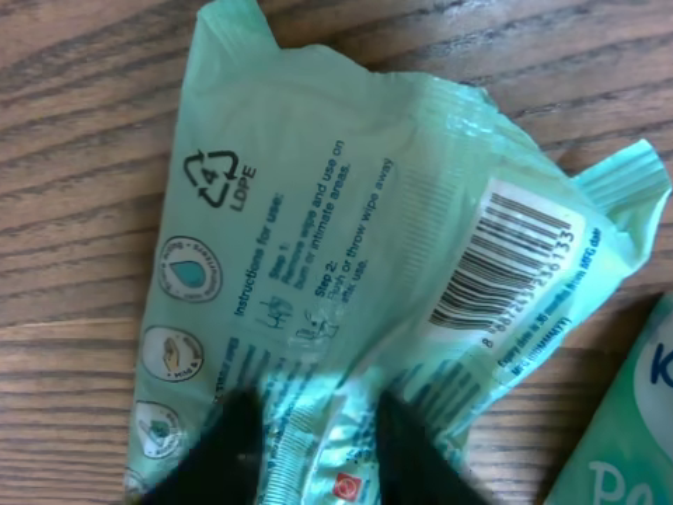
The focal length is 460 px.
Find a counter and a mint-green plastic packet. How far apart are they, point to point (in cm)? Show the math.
Counter: at (4, 126), depth ~ 9.6 cm
Mint-green plastic packet: at (341, 240), depth ~ 7.5 cm
Gap across the image ~ 7.5 cm
Depth gap = 9.6 - 7.5 = 2.1 cm
Straight-line distance = sqrt(gap across the image**2 + depth gap**2) = sqrt(7.5**2 + 2.1**2) = 7.8 cm
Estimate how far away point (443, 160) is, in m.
0.072
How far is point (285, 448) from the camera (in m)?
0.093
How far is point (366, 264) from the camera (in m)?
0.077
